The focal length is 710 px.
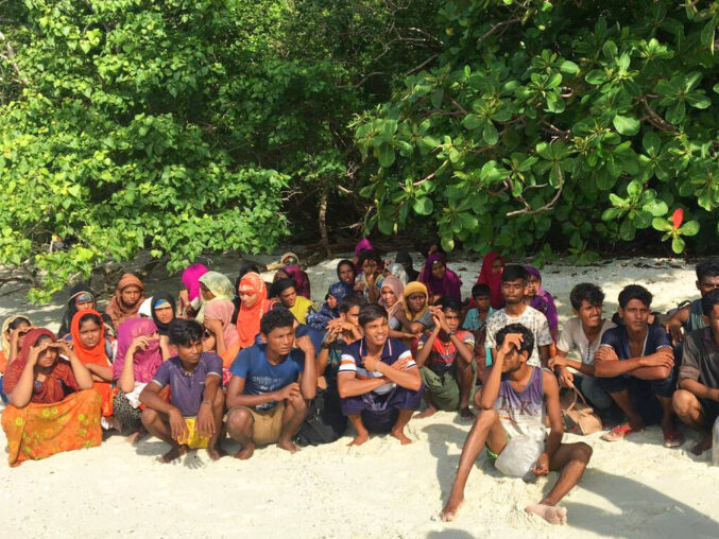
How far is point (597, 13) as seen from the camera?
6312 millimetres

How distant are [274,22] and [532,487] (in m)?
7.40

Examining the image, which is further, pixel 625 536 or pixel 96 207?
pixel 96 207

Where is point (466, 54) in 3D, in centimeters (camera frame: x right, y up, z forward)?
(98, 197, 645)

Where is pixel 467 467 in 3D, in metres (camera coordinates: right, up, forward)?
(0.60, -1.10, 3.93)

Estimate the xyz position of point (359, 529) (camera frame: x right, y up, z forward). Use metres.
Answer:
(0.00, -1.44, 3.90)

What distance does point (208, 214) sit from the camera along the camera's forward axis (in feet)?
26.8

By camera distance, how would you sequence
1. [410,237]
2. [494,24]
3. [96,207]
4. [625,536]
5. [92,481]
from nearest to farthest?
1. [625,536]
2. [92,481]
3. [494,24]
4. [96,207]
5. [410,237]

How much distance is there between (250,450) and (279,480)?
1.45ft

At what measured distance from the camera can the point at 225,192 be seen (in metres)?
8.11

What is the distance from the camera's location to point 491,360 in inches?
182

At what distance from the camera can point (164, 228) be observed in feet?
25.7

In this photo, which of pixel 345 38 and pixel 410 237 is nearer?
pixel 345 38

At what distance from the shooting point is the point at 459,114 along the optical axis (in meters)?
5.41

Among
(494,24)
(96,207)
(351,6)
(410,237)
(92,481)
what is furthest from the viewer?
(410,237)

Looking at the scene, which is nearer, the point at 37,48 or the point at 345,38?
the point at 37,48

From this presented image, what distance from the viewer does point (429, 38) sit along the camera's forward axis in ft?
30.5

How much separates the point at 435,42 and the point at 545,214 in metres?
4.54

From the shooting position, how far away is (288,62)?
28.6 feet

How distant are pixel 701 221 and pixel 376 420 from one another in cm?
567

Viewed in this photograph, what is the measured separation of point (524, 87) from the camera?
4630mm

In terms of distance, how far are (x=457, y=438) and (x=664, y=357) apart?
4.84 ft

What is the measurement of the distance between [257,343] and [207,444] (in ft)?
2.64
